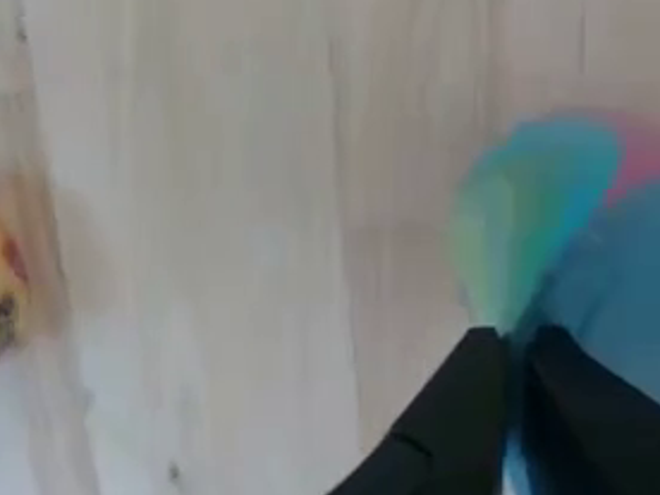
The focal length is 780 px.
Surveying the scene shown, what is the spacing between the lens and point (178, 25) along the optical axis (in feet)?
0.74

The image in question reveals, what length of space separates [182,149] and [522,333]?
0.16 metres

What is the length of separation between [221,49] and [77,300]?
0.318 ft

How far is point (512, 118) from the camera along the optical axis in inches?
7.89

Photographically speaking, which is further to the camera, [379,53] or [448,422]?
[379,53]

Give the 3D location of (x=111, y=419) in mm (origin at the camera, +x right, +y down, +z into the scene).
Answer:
(-72, 57, 271)

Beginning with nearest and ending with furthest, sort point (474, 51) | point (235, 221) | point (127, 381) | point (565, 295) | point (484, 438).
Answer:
point (484, 438) < point (565, 295) < point (474, 51) < point (235, 221) < point (127, 381)

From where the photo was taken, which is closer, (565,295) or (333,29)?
(565,295)

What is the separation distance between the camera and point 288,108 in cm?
22.2

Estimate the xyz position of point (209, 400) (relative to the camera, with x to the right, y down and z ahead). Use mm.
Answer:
(-38, 49, 256)

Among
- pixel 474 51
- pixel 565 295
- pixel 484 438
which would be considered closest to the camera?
pixel 484 438

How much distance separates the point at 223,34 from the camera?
0.22m

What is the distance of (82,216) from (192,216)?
38mm

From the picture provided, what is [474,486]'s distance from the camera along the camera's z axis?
6.1cm

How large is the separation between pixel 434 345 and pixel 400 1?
3.82 inches

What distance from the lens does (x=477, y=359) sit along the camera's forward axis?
0.292ft

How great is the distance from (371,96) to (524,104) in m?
0.04

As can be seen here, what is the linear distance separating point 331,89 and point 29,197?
10.8cm

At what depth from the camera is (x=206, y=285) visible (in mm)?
245

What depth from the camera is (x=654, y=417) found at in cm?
7.2

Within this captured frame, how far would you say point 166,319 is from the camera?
253 mm

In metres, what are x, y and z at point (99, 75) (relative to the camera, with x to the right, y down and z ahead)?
(-0.068, -0.051, 0.239)

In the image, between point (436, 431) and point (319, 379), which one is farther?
point (319, 379)
